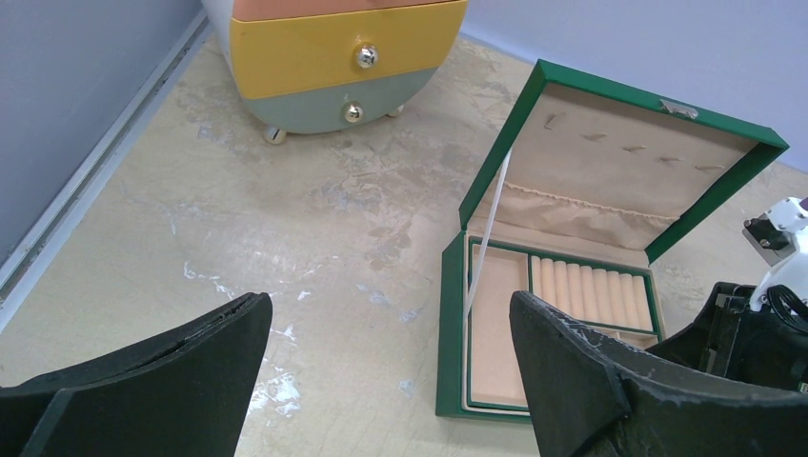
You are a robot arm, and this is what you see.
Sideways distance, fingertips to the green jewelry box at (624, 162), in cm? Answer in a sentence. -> The left/right gap between the gripper fingers and the green jewelry box at (624, 162) measures 20.3 cm right.
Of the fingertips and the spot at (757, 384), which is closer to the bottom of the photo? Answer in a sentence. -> The spot at (757, 384) is closer to the bottom edge than the fingertips.
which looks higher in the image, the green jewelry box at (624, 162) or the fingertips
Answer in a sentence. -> The green jewelry box at (624, 162) is higher in the image.
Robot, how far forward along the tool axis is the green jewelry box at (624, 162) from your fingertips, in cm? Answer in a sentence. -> To be level with the green jewelry box at (624, 162), the gripper must still advance 21.4 cm.
